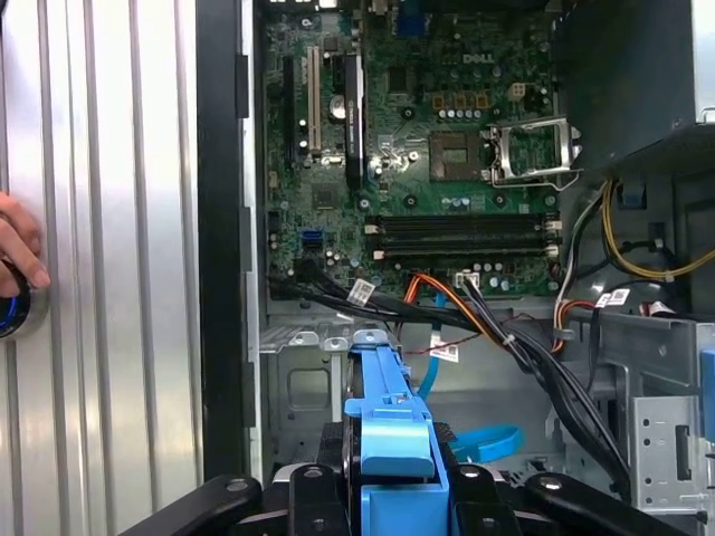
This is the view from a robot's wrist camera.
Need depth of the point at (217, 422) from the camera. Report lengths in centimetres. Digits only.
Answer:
21.4
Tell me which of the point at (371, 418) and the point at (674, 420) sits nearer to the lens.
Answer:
point at (371, 418)
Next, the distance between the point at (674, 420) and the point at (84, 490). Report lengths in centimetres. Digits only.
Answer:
45.3
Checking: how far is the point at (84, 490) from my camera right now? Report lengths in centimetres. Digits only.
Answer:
39.0
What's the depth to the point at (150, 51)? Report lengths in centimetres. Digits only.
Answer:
39.8
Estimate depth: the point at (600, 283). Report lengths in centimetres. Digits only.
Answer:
38.7
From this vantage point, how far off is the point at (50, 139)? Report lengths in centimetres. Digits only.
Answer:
39.5
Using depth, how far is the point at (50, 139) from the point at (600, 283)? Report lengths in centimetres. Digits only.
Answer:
50.7
